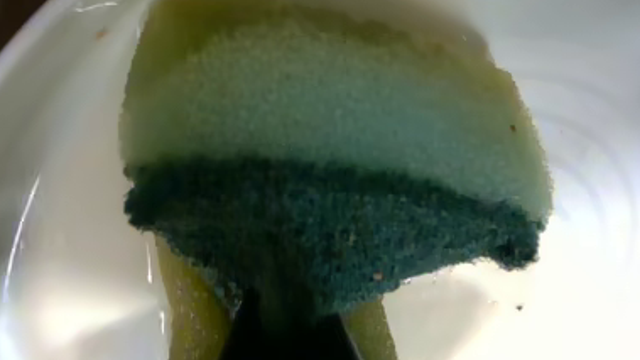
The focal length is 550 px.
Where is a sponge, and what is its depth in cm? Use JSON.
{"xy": [335, 137], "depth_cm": 8.5}
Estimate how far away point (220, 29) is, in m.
0.081
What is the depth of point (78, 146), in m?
0.089
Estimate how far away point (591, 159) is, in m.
0.117
